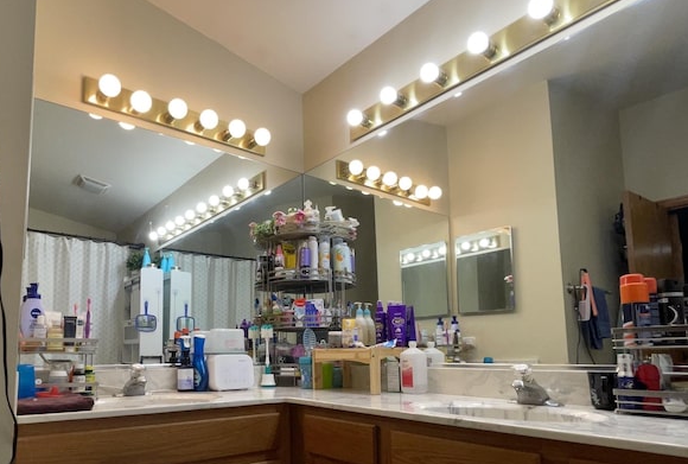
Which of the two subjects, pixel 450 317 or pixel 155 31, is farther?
pixel 155 31

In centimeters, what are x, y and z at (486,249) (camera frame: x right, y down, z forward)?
(52, 6, 216)

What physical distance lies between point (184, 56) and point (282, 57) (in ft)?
1.68

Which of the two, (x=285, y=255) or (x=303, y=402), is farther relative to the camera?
(x=285, y=255)

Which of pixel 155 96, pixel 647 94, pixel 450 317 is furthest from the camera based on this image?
pixel 155 96

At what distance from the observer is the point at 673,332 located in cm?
150

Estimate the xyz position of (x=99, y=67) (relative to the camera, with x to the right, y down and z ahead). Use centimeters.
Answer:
(-106, -72, 255)

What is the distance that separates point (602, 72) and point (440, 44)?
31.9 inches

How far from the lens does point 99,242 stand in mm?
2454

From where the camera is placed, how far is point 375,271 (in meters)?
2.70

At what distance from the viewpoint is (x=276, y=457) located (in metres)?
2.05

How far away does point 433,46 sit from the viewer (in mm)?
2568

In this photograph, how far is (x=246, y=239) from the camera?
116 inches

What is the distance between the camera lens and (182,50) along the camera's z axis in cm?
286

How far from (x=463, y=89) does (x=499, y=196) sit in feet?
1.66

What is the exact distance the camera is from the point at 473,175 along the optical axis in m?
2.22

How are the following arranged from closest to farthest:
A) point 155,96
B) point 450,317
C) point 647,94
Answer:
1. point 647,94
2. point 450,317
3. point 155,96

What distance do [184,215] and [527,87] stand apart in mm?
1608

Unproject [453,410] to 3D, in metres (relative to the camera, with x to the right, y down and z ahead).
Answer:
(0.33, 0.54, 1.79)

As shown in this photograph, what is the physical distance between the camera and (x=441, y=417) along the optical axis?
1502 millimetres

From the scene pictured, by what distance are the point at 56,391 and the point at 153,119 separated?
1302mm

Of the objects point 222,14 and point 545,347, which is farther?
point 222,14

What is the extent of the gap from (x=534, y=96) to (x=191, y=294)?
168 centimetres
